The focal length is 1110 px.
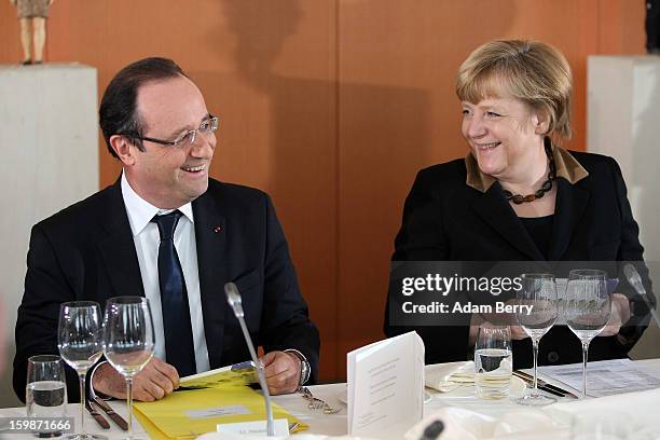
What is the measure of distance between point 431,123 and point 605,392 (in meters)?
2.15

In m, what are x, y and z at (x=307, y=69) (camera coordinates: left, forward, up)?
(0.08, 4.25, 0.57)

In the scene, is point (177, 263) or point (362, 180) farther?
point (362, 180)

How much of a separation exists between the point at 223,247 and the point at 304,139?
1.49 metres

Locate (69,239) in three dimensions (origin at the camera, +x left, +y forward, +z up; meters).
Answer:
(0.64, 2.76, -0.05)

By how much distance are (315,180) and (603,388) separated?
2.09m

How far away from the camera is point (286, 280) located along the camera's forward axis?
296 centimetres

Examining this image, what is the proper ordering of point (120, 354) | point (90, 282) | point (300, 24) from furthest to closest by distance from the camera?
point (300, 24), point (90, 282), point (120, 354)

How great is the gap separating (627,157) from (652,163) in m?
0.10

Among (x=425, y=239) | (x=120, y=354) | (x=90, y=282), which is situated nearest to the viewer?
(x=120, y=354)

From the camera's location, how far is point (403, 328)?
321 cm

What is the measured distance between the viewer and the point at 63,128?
11.5 ft

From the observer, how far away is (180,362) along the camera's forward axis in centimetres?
277

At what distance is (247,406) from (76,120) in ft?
5.06

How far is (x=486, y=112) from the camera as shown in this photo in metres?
3.23

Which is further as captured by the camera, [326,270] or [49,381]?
[326,270]

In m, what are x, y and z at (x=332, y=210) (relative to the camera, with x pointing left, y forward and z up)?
(-0.01, 4.40, 0.04)

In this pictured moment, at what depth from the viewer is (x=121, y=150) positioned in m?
2.83

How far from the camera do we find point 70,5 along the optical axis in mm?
3949

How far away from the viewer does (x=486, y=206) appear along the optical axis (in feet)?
10.6

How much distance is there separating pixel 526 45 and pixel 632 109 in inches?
39.5

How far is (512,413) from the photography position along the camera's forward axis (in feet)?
5.69

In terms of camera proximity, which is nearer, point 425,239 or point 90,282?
point 90,282
